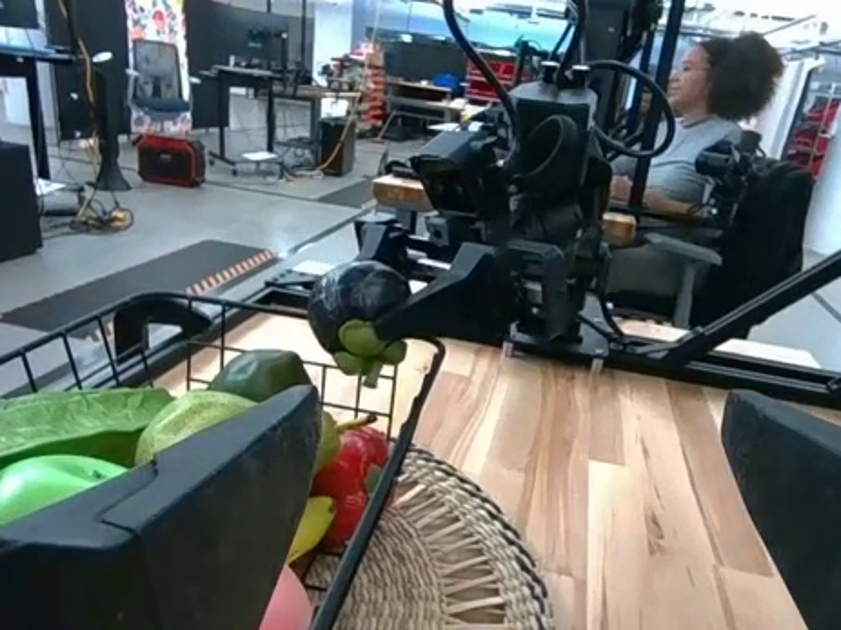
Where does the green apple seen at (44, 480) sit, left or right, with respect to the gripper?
left
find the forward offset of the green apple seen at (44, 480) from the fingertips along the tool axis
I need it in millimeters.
About 95 millimetres, forward only.
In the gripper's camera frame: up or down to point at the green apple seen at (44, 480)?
Should be down.
